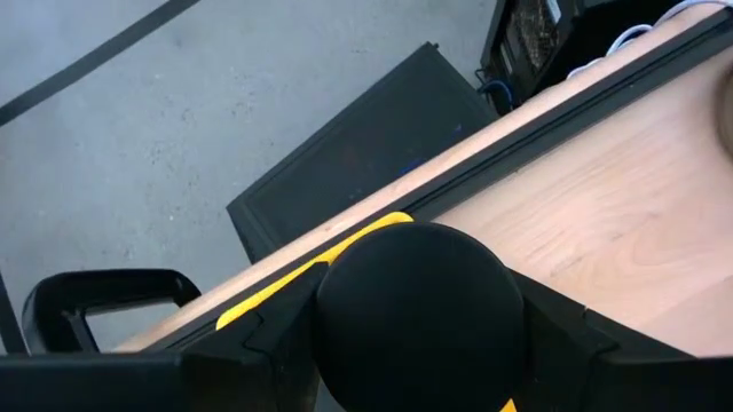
Operator: Relative to the camera, is the surface at (292,168) nearer than the surface at (359,57)?
Robot: yes
Operator: From where the camera stands, is the surface at (29,271) or the surface at (407,301) closer?
Robot: the surface at (407,301)
Operator: Looking at this photo, what's the depth of the surface at (91,133), in inches?
Robot: 50.0 inches
Operator: Kindly provide the distance between the surface at (91,100) and the surface at (265,101). (in inches)
Robot: 25.7 inches
